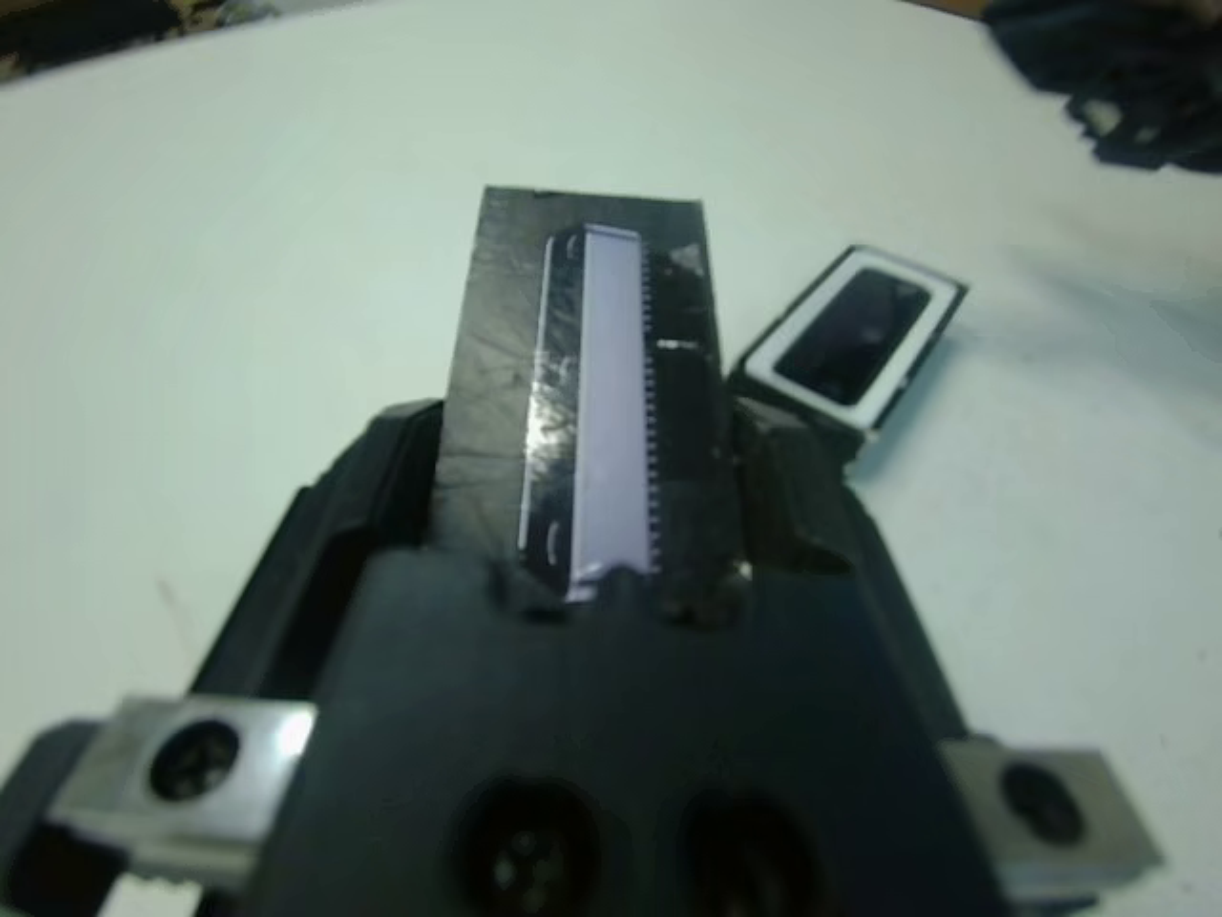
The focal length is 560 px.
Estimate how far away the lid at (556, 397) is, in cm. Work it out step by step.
Physical size ≈ 4.9 cm
Endpoints: (449, 389), (729, 411)
Size in pixels = √((729 − 449)² + (411 − 389)²) = 281 px
Distance from the camera = focal length × physical size ÷ size in pixels = 560 × 4.9 ÷ 281 = 9.8 cm
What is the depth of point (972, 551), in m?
0.164
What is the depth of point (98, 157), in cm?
30.0
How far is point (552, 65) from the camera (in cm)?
41.9
